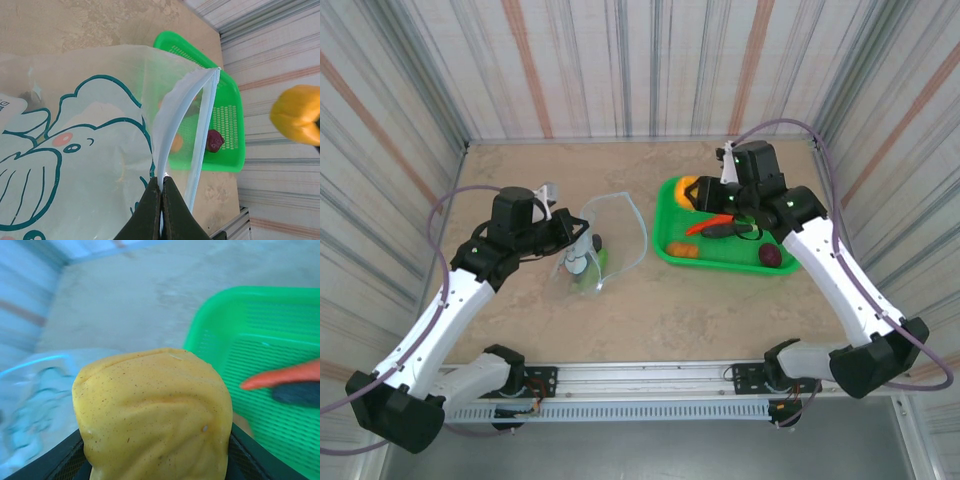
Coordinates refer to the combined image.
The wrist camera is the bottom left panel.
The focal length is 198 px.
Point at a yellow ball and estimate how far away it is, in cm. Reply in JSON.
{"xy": [149, 410], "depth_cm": 7.1}
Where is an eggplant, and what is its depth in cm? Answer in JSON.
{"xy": [300, 392], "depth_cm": 27.2}
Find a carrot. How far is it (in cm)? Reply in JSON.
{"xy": [285, 375], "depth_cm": 29.3}
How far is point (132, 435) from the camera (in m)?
0.07
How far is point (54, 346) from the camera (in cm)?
63.9
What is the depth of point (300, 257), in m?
0.35
